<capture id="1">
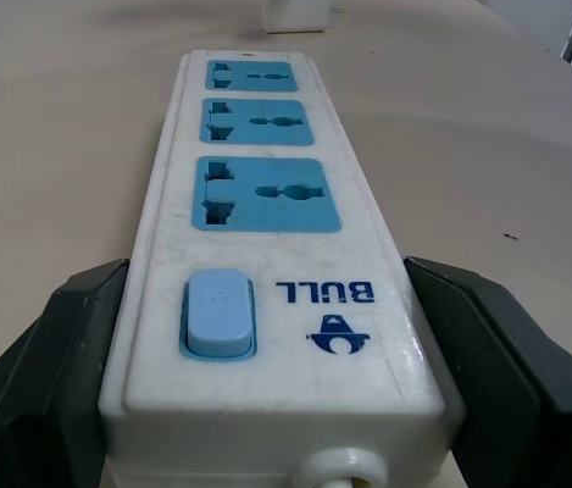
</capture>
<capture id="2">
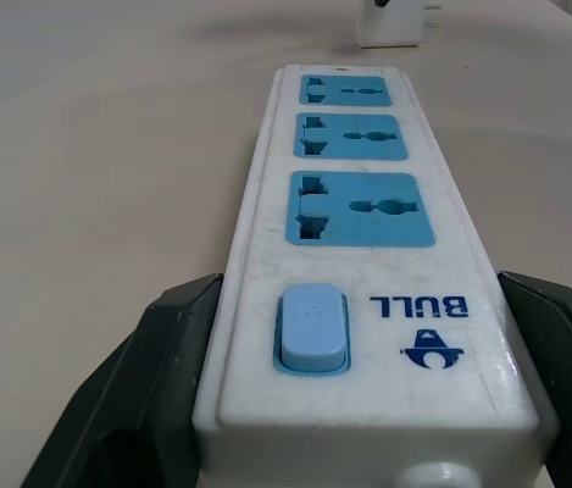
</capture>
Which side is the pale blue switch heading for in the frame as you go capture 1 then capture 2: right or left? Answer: Right
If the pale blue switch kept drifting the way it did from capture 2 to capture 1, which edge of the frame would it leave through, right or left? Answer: Left
